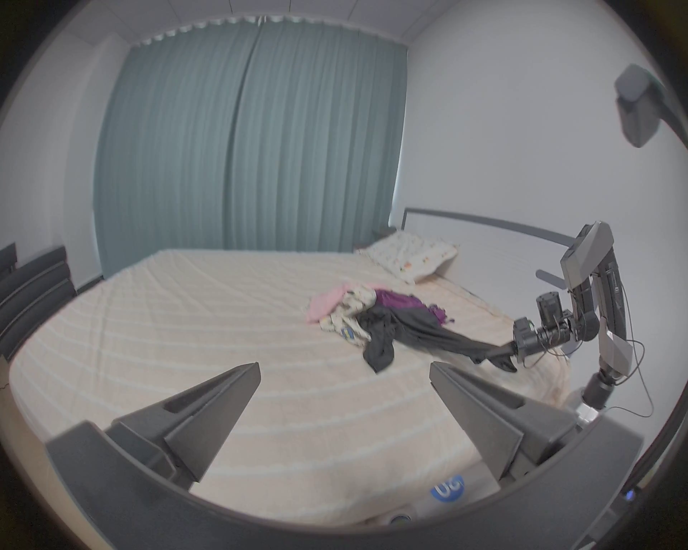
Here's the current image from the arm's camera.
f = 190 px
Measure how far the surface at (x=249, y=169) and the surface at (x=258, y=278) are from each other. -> 114.3 cm
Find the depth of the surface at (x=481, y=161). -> 82.0 cm
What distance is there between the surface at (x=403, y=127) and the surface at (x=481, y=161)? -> 113.3 cm
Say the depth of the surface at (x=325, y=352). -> 47.6 cm
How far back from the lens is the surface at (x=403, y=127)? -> 154.6 cm
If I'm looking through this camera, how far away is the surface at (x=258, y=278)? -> 87.2 cm
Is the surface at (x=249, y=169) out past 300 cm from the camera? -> Nope
